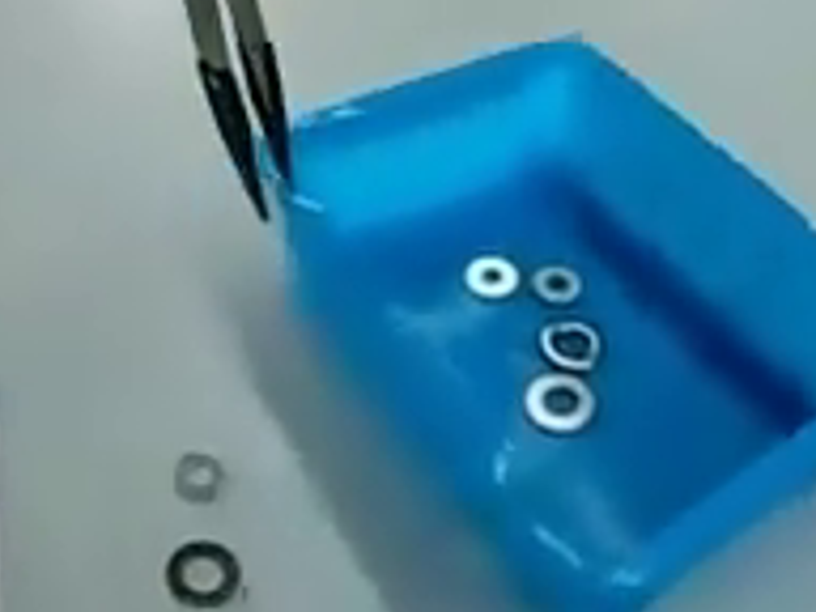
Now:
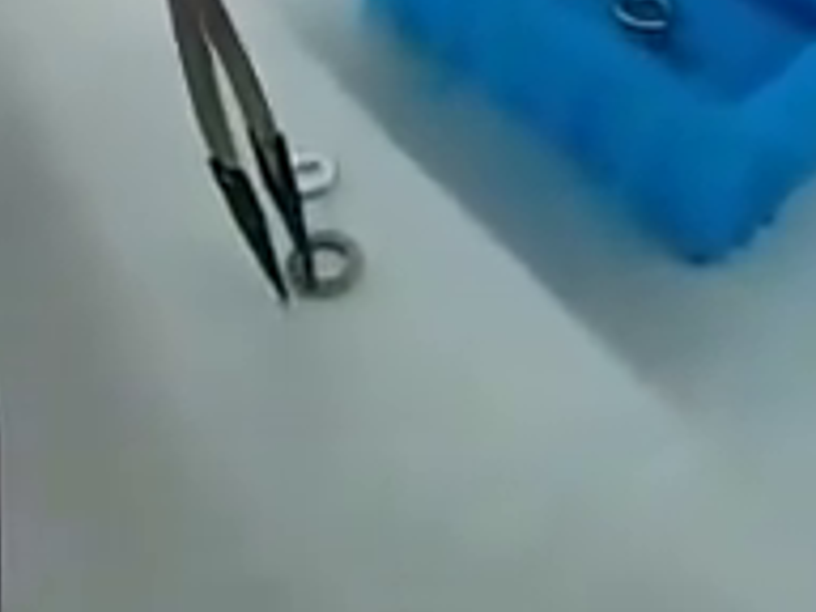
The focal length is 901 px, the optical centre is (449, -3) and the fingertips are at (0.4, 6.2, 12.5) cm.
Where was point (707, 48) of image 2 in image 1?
[629, 404]
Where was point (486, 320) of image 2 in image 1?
out of view
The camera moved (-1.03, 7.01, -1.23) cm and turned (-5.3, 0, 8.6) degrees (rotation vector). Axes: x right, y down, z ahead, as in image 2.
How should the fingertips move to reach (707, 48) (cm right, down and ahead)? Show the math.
Match in image 1: (629, 404)
Lens distortion: too large to triangulate
Estimated depth: about 26.4 cm
Right of the camera: about 7.8 cm
Down from the camera: about 1.6 cm
From the fingertips = (right, down, depth) - fingertips = (7.8, 1.6, 26.4) - (0.4, 6.2, 12.5) = (7.4, -4.6, 13.9) cm
Is that point where the fingertips would close? no
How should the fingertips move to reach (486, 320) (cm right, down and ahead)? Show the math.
Match in image 1: out of view, so can't triangulate
Estimated depth: about 19.7 cm
Right of the camera: about 0.8 cm
Down from the camera: about 7.4 cm
From the fingertips = (right, down, depth) - fingertips = (0.8, 7.4, 19.7) - (0.4, 6.2, 12.5) = (0.4, 1.2, 7.2) cm
Is that point where the fingertips would close? no
